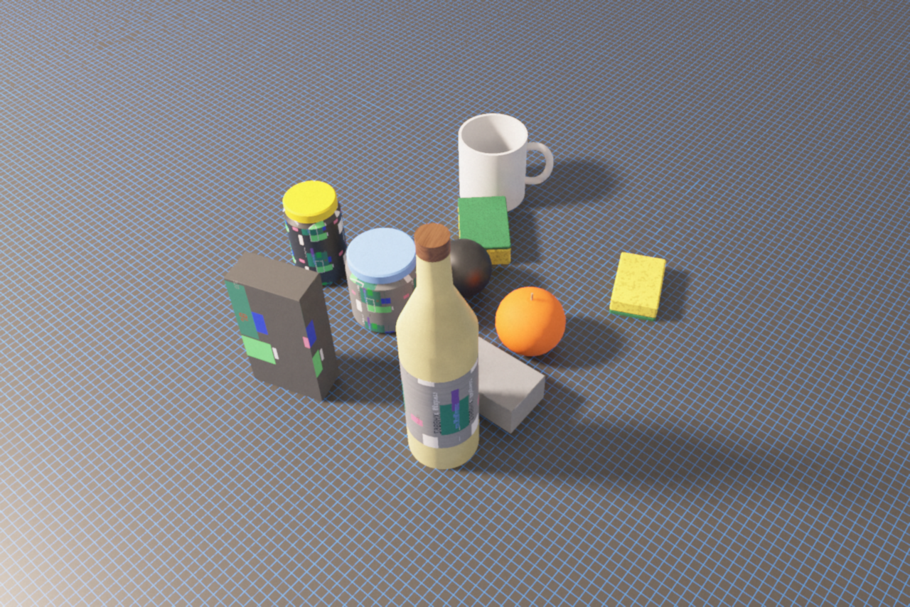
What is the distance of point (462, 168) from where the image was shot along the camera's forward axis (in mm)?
1162

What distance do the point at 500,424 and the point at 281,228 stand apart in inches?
17.09

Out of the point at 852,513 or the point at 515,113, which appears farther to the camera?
the point at 515,113

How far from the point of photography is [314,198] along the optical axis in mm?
1031

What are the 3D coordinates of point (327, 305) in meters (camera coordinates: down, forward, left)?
(0.002, 1.080, 0.158)

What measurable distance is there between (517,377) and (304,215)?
31.1cm

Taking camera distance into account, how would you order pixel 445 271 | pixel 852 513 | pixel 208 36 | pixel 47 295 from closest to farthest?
pixel 445 271
pixel 852 513
pixel 47 295
pixel 208 36

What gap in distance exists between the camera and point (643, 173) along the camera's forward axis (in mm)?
1239

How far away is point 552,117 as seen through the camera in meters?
1.334

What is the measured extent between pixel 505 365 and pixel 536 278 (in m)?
0.182

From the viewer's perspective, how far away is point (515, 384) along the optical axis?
3.084 feet

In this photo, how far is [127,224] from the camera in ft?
3.900

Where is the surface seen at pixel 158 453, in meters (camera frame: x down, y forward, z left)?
(0.161, 0.939, 0.319)

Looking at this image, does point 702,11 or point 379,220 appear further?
point 702,11

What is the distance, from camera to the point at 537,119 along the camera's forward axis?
1.332 m

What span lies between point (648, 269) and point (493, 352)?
0.243 m

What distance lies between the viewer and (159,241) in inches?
45.87
